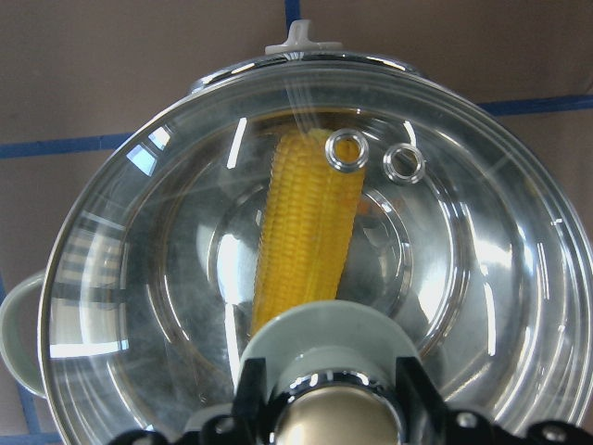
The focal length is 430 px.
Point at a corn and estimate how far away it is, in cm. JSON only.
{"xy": [313, 198], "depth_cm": 22.0}
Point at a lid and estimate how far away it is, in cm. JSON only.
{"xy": [468, 249], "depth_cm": 24.6}
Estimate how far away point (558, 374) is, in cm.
20.2
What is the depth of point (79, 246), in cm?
17.9
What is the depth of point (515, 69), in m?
0.30
